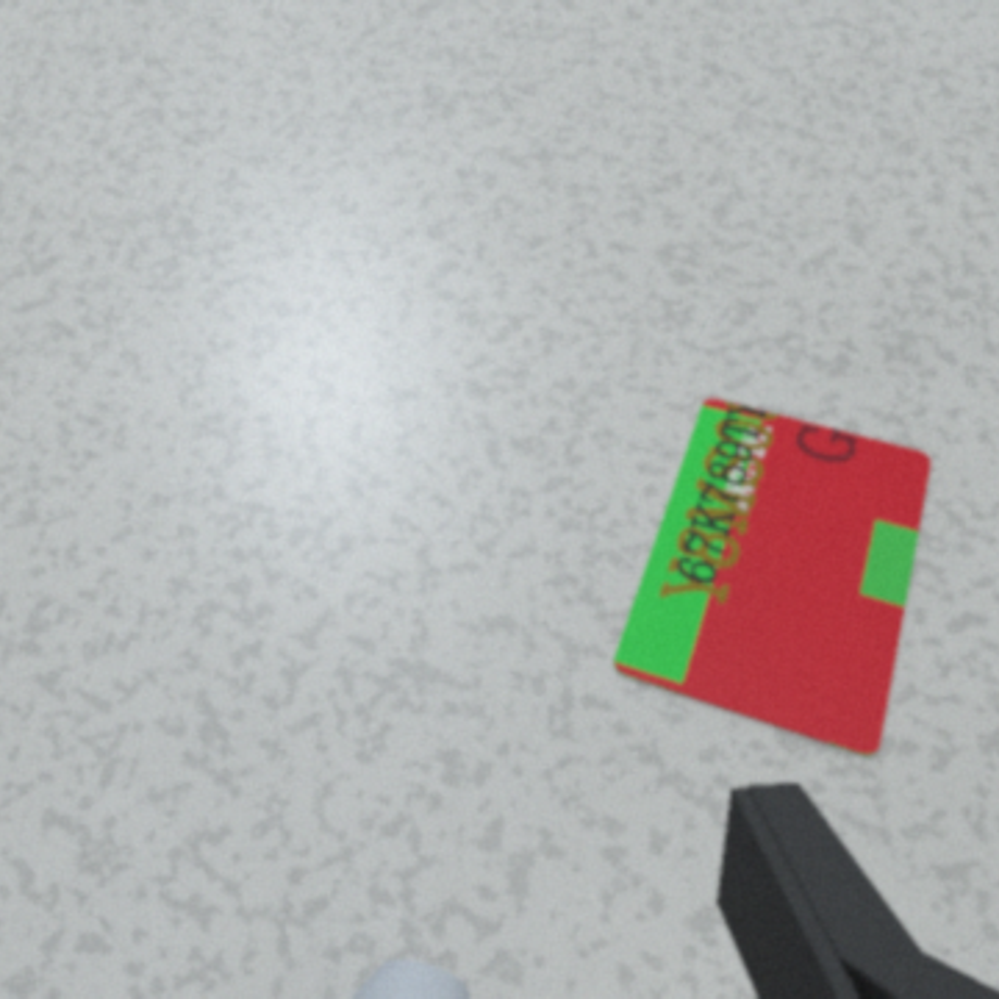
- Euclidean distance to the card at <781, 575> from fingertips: 6.6in
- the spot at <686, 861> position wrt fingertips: 2.7in right, then 2.7in down, then 2.9in forward
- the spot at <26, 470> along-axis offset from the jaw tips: 6.9in
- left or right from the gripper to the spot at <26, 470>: left
